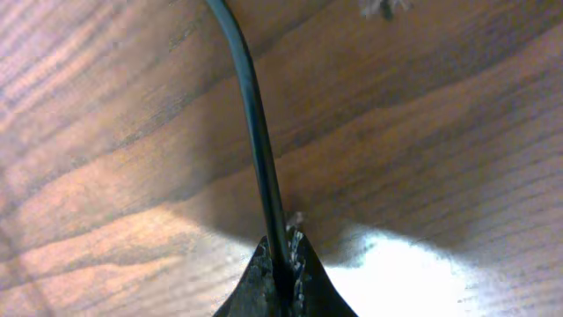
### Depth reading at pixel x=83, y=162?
Its depth is about 11.1 centimeters.

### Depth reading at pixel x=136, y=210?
Its depth is about 11.0 centimeters.

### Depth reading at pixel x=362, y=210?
Its depth is about 9.0 centimeters.

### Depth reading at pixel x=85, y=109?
Its depth is about 10.4 centimeters.

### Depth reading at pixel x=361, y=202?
Its depth is about 8.9 centimeters.

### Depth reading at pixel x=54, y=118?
Its depth is about 10.9 centimeters.

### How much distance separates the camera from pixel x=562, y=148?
The depth is 7.4 centimeters.

